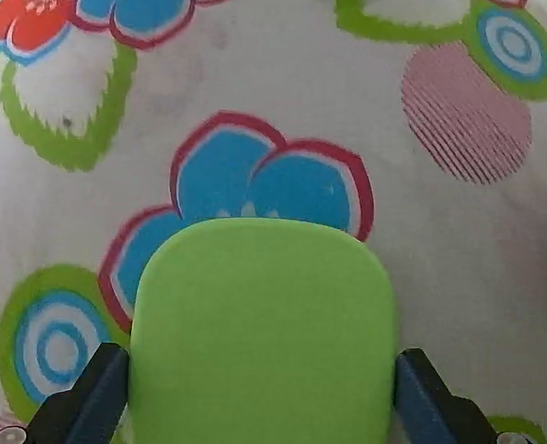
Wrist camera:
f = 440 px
> i need the depth for the spot at (x=97, y=270)
Approximately 13.0 centimeters
> If I drew a straight line from the spot at (x=97, y=270) to the spot at (x=517, y=261), how long would it be?
Approximately 13.8 centimeters
> For the spot at (x=451, y=304) and the spot at (x=105, y=404), whose distance to the camera is larger?
The spot at (x=451, y=304)
> Looking at this photo, would you say the spot at (x=351, y=396) is nearer to the camera than the spot at (x=527, y=75)? Return a boolean.
True
> From the camera, how far is the spot at (x=517, y=261)?
Approximately 13.3 centimeters
> what is distance of the spot at (x=518, y=376) to the camera
Approximately 12.4 centimeters
